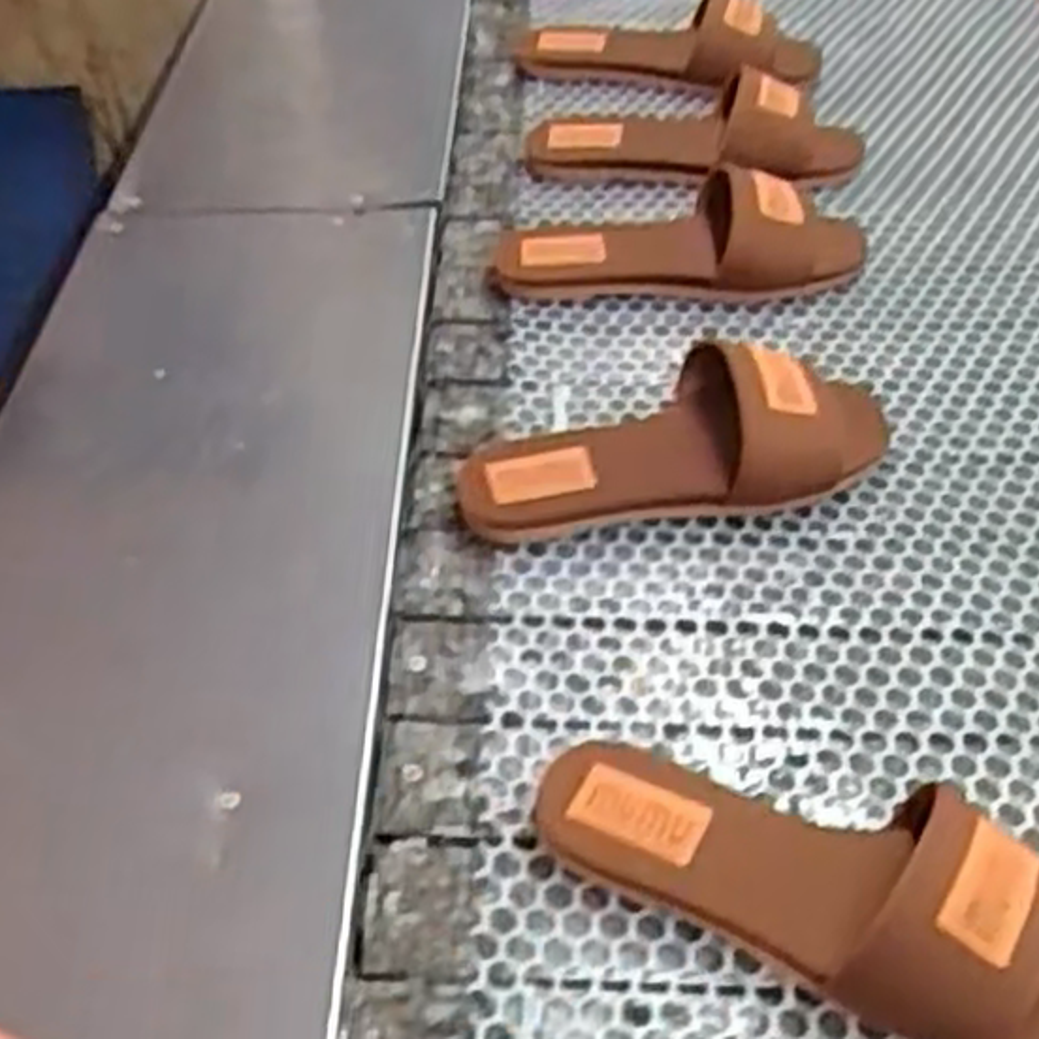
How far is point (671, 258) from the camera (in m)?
0.889
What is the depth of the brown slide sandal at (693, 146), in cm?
102.4
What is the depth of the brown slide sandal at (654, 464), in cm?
75.6
